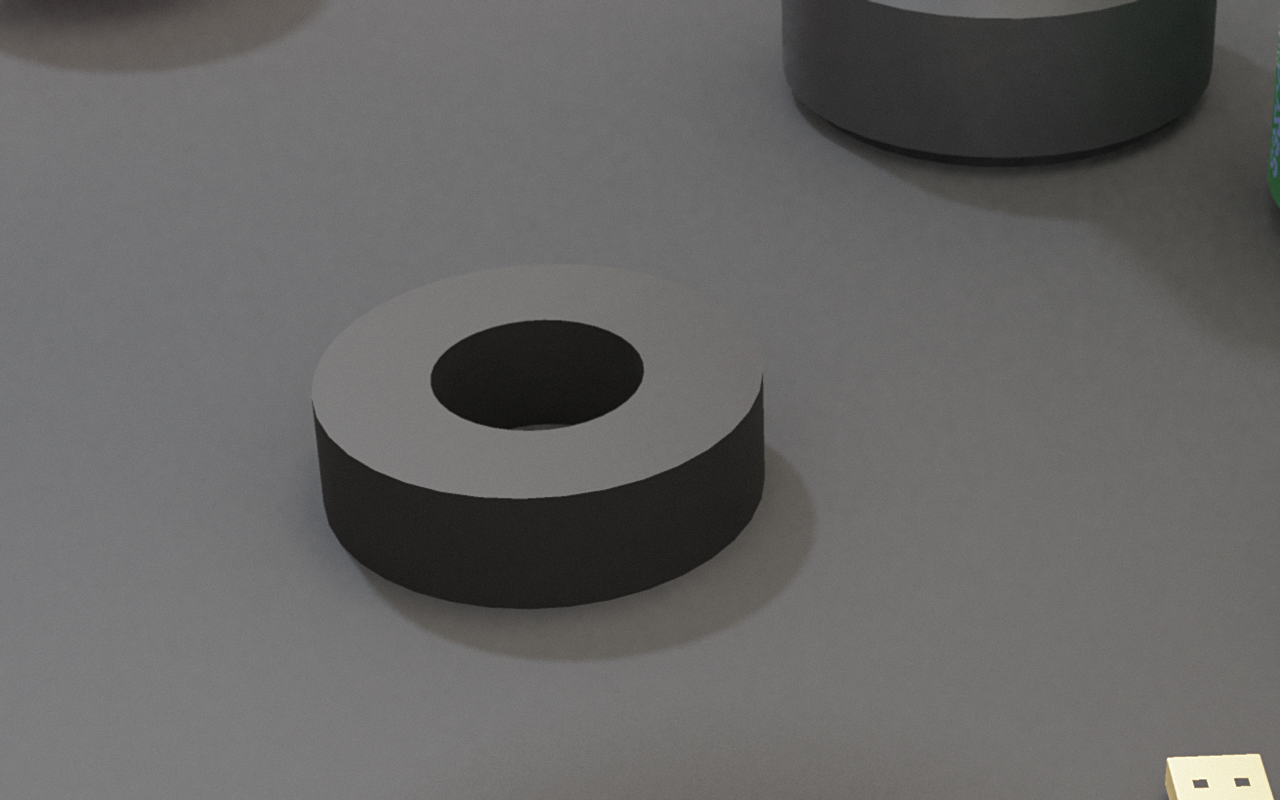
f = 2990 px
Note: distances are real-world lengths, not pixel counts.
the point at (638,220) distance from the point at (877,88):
0.05 meters
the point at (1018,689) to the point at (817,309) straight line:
0.11 meters
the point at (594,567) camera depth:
0.43 meters
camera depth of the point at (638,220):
0.53 meters
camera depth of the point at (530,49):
0.59 meters
